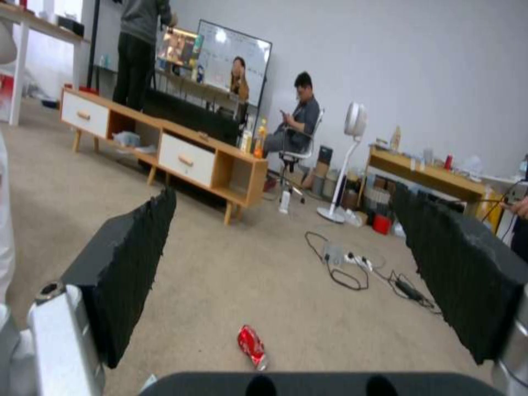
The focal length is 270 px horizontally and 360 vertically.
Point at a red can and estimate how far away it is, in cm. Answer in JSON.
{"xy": [252, 345], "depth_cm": 86.9}
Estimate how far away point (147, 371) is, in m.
0.733
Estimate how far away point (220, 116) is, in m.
2.096
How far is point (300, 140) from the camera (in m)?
3.169
